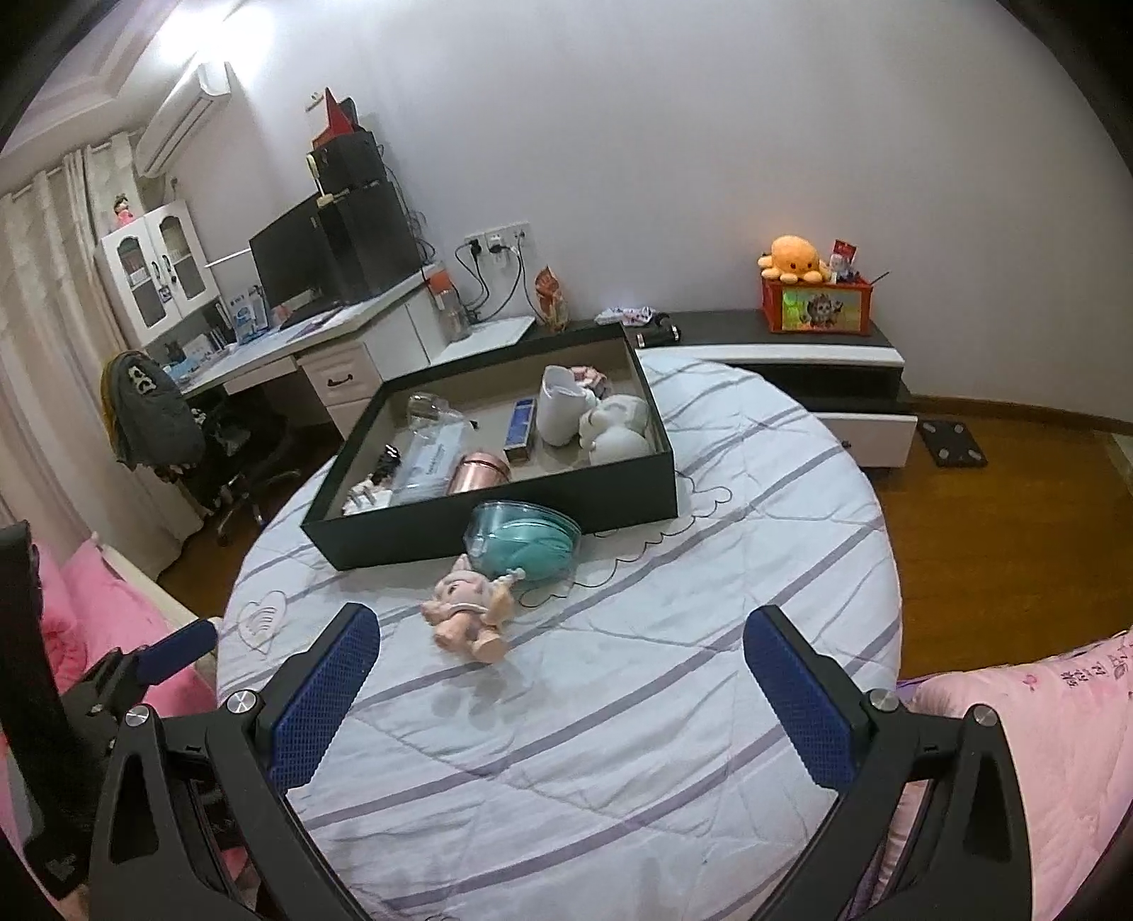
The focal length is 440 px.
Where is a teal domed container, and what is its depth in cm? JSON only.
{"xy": [527, 542], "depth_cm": 24.9}
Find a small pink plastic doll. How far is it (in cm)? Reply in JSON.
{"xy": [470, 613], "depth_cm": 21.8}
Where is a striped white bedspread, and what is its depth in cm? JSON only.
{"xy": [566, 743], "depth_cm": 18.5}
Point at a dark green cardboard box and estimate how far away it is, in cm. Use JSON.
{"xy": [614, 502], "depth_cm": 27.2}
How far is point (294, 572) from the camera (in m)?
0.33
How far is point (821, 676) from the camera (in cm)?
7.2
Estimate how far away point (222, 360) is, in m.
1.60
